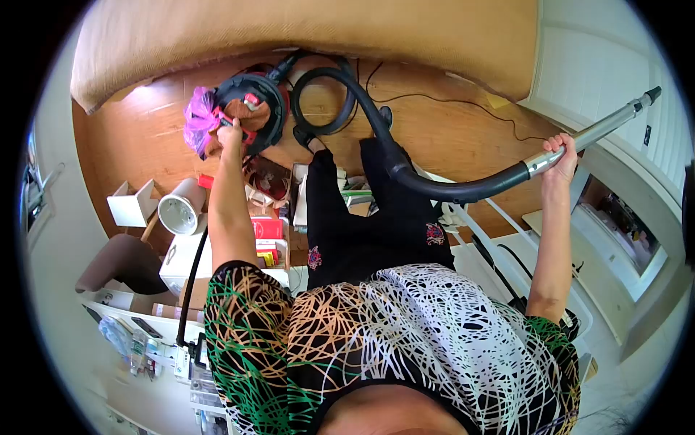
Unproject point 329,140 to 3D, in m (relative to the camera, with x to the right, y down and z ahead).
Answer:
(-0.174, -0.405, 1.154)

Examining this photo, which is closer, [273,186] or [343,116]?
[343,116]

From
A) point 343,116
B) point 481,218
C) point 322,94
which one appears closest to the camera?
point 343,116

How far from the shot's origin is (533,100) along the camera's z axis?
1076mm

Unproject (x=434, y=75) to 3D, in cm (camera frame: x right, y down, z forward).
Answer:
(40.5, -77.7, 101.0)

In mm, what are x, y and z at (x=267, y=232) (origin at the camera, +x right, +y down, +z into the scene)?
(-486, 91, 1074)

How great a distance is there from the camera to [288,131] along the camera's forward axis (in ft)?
3.52

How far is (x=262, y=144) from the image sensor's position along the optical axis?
2.376 feet

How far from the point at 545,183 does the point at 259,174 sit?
3.352 ft

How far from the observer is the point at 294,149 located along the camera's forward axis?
1.15m

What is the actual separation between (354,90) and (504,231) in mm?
2102

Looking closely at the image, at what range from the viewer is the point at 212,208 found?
31.5 centimetres

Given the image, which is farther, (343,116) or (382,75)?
(382,75)

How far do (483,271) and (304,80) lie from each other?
1.54m

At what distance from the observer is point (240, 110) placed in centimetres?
49.9

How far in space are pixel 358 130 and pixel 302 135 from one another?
0.29 m

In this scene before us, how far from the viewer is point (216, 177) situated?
367mm

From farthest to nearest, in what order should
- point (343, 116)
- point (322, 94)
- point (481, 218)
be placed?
point (481, 218) → point (322, 94) → point (343, 116)

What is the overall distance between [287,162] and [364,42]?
0.80m

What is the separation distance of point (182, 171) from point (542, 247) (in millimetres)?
1541

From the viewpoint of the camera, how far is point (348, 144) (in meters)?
1.19

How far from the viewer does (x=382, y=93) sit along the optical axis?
3.361 feet
